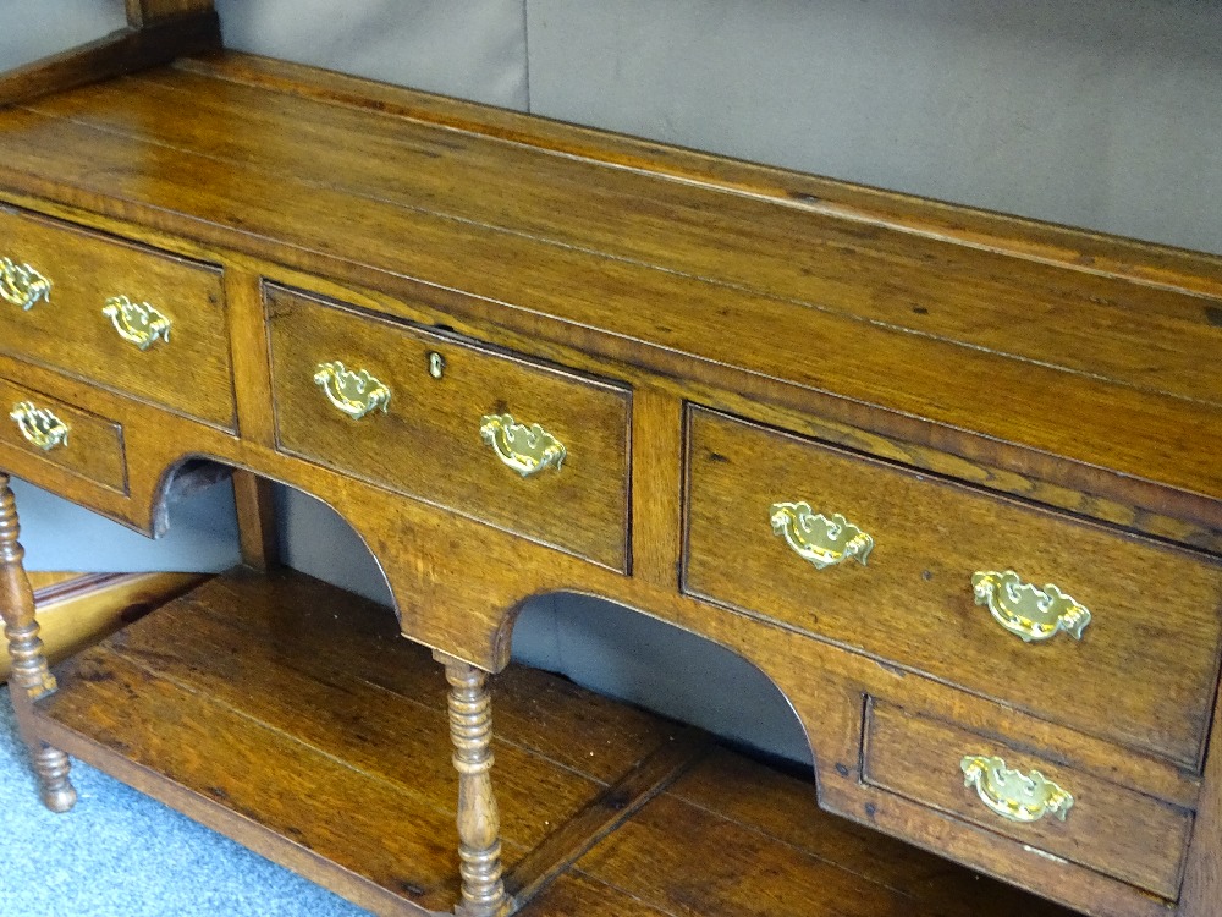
<question>The brass hardware at column 1029, row 607 length (centimetres)? Tell me briefly.</question>
<answer>It measures roughly 10 cm.</answer>
<question>So how far away from us is the brass hardware at column 1029, row 607 in this picture (centimetres)? Tell me briefly.</question>
<answer>202 cm, roughly.</answer>
